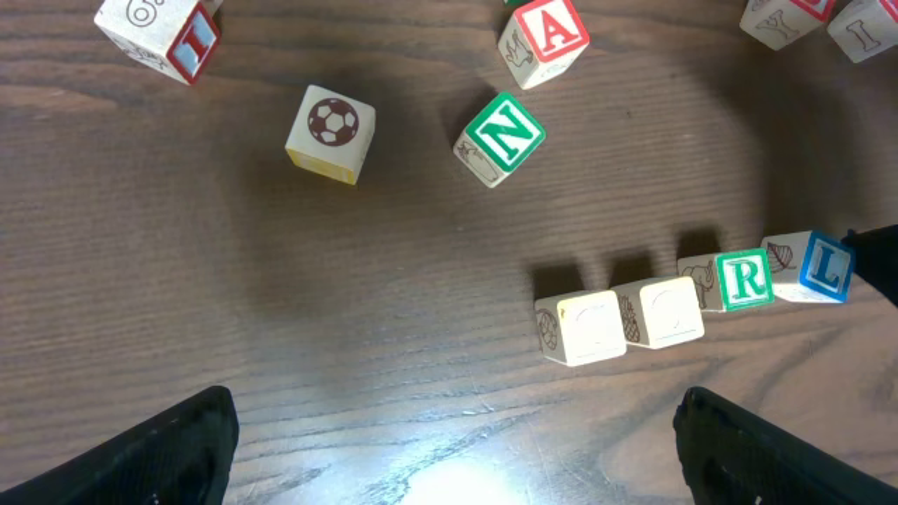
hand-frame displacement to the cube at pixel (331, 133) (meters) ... 0.05 to the left, 0.03 up, 0.12 forward
